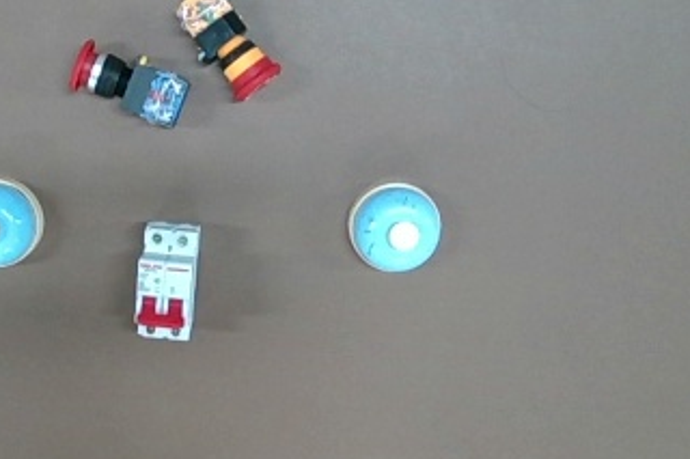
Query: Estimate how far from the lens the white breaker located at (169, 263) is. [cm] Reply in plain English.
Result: The range from the camera to the white breaker located at (169, 263) is 54.8cm.
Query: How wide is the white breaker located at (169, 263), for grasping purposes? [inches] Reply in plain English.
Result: A gripper closing on the white breaker located at (169, 263) needs an opening of about 1.5in.
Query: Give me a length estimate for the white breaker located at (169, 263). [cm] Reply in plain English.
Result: The physical length of the white breaker located at (169, 263) comes to roughly 7.6cm.
